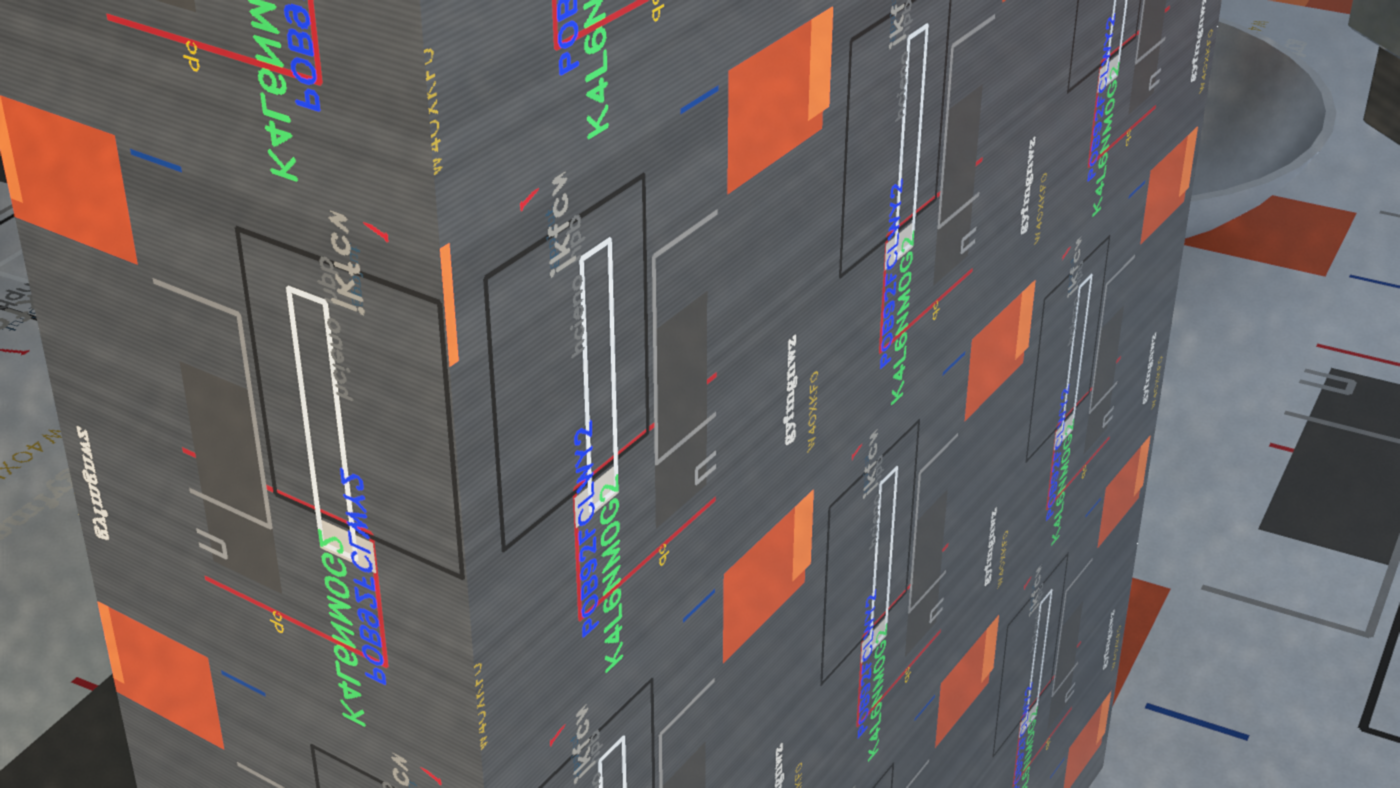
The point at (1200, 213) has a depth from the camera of 21 inches.
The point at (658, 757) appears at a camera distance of 9 inches.
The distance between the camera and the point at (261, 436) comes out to 7 inches.
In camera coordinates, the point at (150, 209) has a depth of 7 inches.
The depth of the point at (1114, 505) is 14 inches.
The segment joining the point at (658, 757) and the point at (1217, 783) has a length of 8 inches.
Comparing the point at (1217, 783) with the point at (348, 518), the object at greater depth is the point at (1217, 783).
